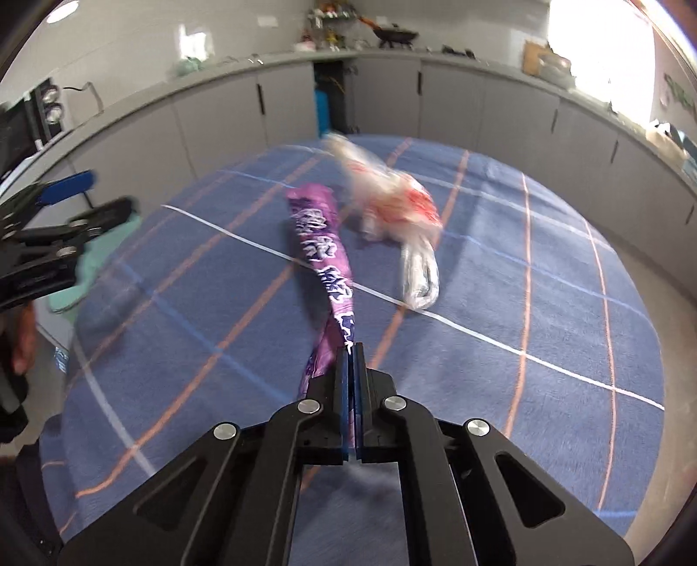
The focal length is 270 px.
From where the picture was taken, the long purple wrapper located at (320, 243) is about 0.172 metres away.
The estimated distance from the long purple wrapper located at (320, 243) to the spot at (216, 409) is 0.123 metres.
The camera sees the blue checked tablecloth located at (544, 304) at a depth of 0.170 metres.
The segment joining the spot at (309, 136) and the spot at (143, 261) has a length of 1.344 metres.
The direct distance between the spot at (481, 274) and the blue checked tablecloth located at (544, 304) works out to 0.060 metres.
